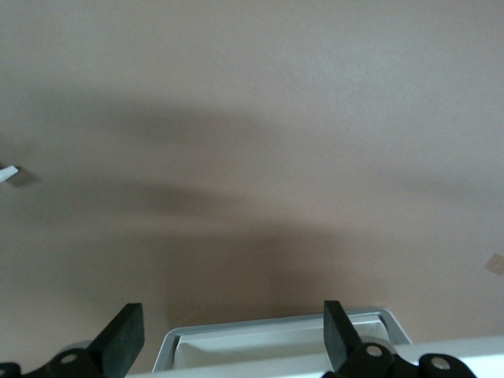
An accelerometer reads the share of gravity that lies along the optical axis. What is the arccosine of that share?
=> 17°
